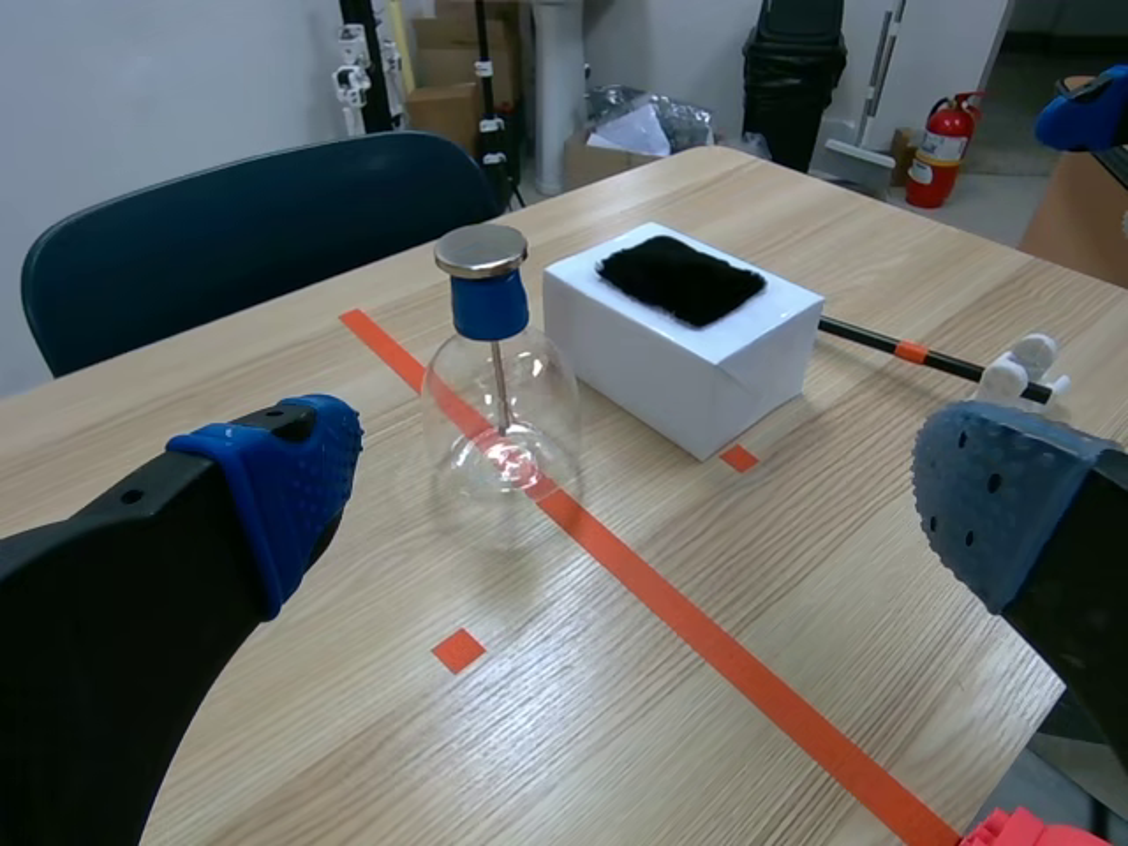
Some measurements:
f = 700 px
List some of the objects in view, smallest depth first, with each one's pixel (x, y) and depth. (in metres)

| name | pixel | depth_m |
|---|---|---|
| clear glass jar | [501, 404] | 0.372 |
| white box | [700, 390] | 0.418 |
| black rod | [942, 362] | 0.481 |
| dark blue chair | [155, 263] | 0.583 |
| cardboard box | [1079, 222] | 1.061 |
| black trash bin | [795, 51] | 2.064 |
| black rod | [492, 143] | 2.128 |
| white plastic stand | [557, 25] | 2.139 |
| cardboard box | [455, 111] | 2.171 |
| clear plastic bag | [684, 126] | 2.236 |
| red fire extinguisher | [950, 124] | 2.254 |
| clear plastic bag | [753, 143] | 2.260 |
| cardboard box | [446, 48] | 2.275 |
| cardboard box | [584, 164] | 2.315 |

